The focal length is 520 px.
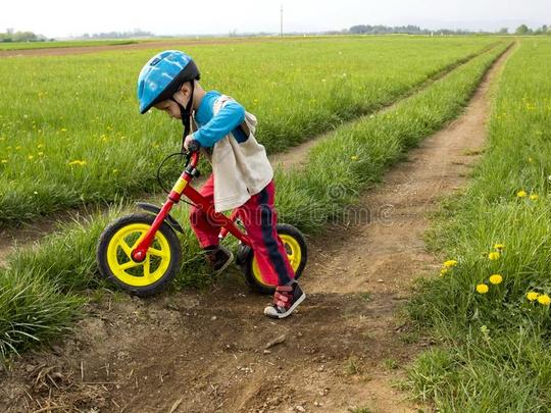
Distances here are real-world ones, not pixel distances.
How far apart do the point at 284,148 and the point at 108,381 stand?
17.5 feet

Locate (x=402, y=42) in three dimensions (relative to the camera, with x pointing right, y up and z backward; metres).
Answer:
(13.02, 16.84, -53.64)

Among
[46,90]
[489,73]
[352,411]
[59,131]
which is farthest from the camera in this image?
[489,73]

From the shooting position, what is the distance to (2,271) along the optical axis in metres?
3.04

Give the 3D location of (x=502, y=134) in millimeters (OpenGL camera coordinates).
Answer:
(3222, 1028, -7419)

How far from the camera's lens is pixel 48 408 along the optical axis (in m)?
2.29

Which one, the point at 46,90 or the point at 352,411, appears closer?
the point at 352,411

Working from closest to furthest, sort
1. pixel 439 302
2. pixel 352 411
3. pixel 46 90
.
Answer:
pixel 352 411 → pixel 439 302 → pixel 46 90

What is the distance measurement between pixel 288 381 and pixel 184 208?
205 centimetres

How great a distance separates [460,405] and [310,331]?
1.06 m

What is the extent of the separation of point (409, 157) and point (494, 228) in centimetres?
390

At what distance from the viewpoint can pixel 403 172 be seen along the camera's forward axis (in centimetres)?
665

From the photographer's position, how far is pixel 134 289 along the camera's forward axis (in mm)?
3183

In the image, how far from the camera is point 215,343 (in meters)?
2.96

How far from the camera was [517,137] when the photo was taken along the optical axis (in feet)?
23.1

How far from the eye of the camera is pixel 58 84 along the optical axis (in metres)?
12.8

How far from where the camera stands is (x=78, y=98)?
33.2ft

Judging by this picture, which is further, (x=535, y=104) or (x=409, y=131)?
(x=535, y=104)

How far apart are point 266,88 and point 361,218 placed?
7506mm

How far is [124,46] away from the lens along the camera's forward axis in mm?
50242

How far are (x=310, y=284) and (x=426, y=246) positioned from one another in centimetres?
116

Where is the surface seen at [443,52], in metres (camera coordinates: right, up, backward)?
(10.46, 9.60, -32.60)
